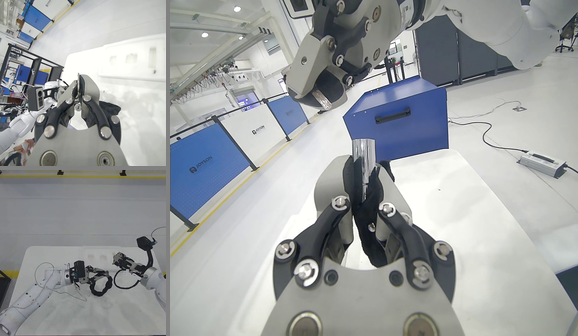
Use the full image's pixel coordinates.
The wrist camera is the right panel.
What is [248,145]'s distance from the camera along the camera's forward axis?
10.214 feet

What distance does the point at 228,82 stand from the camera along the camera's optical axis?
463.9 cm

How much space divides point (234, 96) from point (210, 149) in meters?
3.577

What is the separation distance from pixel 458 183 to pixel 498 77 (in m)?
4.279

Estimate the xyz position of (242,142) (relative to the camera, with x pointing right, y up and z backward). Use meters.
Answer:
(-2.492, 0.565, -2.993)

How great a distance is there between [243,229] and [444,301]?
84.37 inches

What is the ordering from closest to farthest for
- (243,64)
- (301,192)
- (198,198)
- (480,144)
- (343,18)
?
(343,18) → (480,144) → (301,192) → (198,198) → (243,64)

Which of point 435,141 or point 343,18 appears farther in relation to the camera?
point 435,141

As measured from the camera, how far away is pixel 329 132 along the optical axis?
3.722 metres

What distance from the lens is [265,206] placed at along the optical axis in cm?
185.1

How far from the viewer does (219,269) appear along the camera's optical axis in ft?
4.003

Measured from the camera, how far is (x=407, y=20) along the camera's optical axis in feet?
0.471

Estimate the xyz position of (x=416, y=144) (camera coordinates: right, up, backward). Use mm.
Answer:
(220, 113, -655)

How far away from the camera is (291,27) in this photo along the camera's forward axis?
166.97 inches

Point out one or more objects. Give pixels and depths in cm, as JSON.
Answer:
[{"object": "chrome cylinder", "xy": [362, 155], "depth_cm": 12.4}, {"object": "blue box", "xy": [399, 124], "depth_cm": 61.7}]

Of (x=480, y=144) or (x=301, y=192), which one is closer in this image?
(x=480, y=144)

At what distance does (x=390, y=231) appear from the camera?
8.2 cm

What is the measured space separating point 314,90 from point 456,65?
14.344 ft
